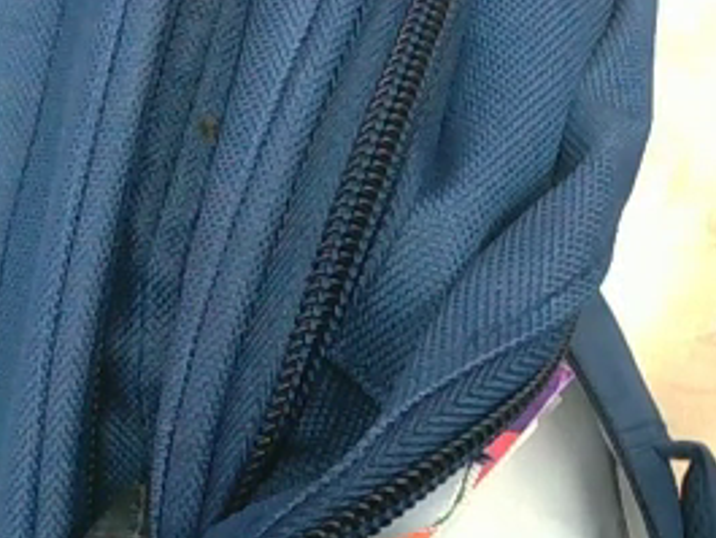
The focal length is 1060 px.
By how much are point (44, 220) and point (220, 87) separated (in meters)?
0.031

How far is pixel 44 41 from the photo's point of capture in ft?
0.549

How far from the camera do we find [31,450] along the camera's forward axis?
0.451ft

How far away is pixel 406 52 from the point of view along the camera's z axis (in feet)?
0.490

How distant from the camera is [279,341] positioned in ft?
0.443

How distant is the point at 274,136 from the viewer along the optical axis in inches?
5.61

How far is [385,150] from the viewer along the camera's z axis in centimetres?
14.4

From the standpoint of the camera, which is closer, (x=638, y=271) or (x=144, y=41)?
(x=144, y=41)

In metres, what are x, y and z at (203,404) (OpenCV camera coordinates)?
(-0.019, 0.016, 0.129)

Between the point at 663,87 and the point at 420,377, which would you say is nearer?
the point at 420,377

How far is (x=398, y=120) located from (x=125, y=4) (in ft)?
0.141

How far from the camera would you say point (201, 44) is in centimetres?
15.9

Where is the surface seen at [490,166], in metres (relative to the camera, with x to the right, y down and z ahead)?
(0.017, -0.013, 0.150)

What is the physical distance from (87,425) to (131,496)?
12 mm

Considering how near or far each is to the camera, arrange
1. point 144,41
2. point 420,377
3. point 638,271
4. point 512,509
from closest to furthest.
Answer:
point 420,377
point 144,41
point 512,509
point 638,271

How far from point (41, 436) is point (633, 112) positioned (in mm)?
94

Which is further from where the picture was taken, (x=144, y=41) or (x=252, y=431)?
(x=144, y=41)

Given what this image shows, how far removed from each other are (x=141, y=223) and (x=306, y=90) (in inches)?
1.20

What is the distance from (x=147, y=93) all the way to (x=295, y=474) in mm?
57

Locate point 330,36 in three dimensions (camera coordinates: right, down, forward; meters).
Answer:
(-0.004, -0.030, 0.148)

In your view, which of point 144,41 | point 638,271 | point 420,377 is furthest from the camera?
point 638,271

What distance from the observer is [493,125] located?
153mm

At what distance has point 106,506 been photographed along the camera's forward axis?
0.458ft
